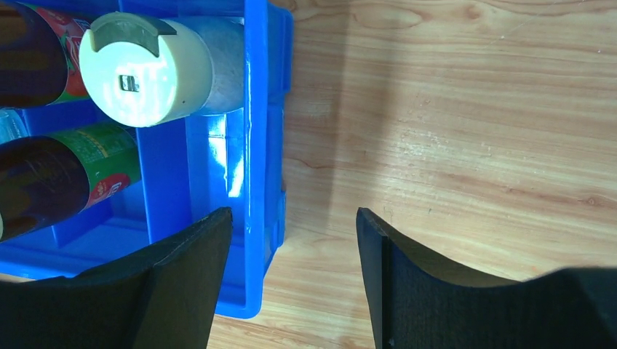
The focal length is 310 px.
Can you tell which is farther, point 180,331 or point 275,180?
point 275,180

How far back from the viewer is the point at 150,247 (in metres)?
0.094

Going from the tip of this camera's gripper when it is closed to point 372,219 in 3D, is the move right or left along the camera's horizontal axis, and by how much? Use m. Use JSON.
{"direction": "right", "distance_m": 0.032}

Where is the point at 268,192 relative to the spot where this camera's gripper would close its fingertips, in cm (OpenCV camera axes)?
(-1.5, -0.8, 3.0)

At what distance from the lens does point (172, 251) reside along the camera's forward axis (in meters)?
0.090

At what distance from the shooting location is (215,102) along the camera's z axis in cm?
17.7

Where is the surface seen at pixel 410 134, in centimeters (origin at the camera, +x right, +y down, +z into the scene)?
(7.7, -2.8, 23.0)

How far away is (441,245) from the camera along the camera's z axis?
0.255 m

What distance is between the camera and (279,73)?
0.204 m

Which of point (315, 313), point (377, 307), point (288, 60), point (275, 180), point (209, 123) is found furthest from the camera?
point (315, 313)

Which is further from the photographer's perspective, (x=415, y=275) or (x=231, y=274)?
(x=231, y=274)

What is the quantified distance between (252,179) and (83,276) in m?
0.105

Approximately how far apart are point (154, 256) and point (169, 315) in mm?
16

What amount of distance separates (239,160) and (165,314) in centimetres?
18.6

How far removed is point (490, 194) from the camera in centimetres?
23.4

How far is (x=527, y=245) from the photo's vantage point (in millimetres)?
242

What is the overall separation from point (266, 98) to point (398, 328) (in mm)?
118

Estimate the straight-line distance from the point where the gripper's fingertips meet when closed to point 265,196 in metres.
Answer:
0.032

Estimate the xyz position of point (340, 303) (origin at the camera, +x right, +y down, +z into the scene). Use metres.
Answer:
(0.033, 0.122, 0.292)

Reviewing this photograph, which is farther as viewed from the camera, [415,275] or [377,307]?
[377,307]

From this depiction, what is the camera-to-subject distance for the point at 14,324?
0.142ft

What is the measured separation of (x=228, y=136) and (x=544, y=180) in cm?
24.0

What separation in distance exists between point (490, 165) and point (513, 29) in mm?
91

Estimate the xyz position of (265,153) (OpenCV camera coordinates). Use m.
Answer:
(-0.021, -0.011, 0.166)

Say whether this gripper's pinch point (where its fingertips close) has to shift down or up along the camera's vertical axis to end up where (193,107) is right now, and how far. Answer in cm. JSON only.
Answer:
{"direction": "up", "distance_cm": 5.2}

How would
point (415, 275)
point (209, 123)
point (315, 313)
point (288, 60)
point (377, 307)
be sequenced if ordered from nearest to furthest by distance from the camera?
point (415, 275) < point (377, 307) < point (288, 60) < point (209, 123) < point (315, 313)

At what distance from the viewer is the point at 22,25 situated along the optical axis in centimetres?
14.8
